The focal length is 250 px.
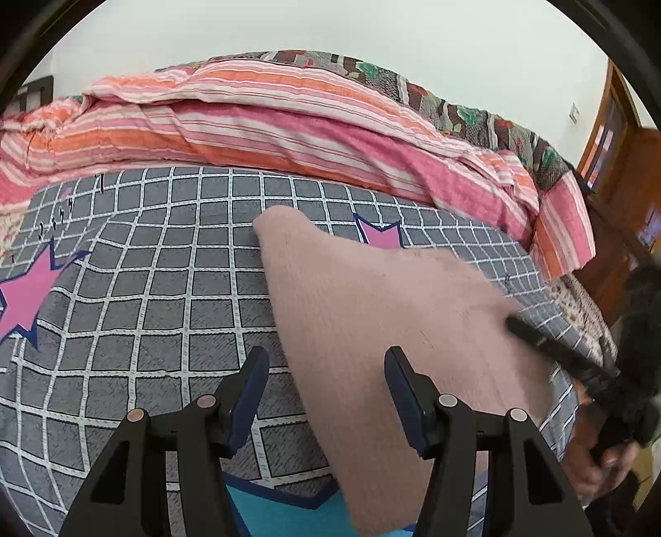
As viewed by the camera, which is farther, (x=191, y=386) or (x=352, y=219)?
(x=352, y=219)

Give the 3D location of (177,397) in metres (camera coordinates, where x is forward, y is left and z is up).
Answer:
(0.134, 0.097, -0.071)

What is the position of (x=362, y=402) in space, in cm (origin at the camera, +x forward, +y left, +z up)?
(12.6, -1.9, -6.2)

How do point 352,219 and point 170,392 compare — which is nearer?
point 170,392

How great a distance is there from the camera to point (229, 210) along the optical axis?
0.960ft

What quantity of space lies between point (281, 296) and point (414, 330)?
0.09 m

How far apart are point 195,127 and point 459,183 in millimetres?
489

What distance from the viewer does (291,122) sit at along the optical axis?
337 millimetres

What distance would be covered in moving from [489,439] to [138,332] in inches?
8.82

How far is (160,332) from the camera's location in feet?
0.54

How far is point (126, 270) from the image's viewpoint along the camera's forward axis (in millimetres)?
194

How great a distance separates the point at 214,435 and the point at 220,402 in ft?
0.04

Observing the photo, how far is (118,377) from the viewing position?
0.410ft

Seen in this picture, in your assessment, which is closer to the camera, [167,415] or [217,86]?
[167,415]

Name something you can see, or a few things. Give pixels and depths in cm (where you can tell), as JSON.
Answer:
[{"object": "pale pink ribbed knit garment", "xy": [372, 314]}, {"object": "wooden door", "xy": [620, 165]}, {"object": "grey checked bedsheet", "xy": [136, 289], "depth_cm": 18.5}]

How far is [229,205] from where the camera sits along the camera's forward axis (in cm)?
29.4

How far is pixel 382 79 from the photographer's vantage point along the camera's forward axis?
1.358ft

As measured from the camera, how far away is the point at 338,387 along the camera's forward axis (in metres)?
0.13
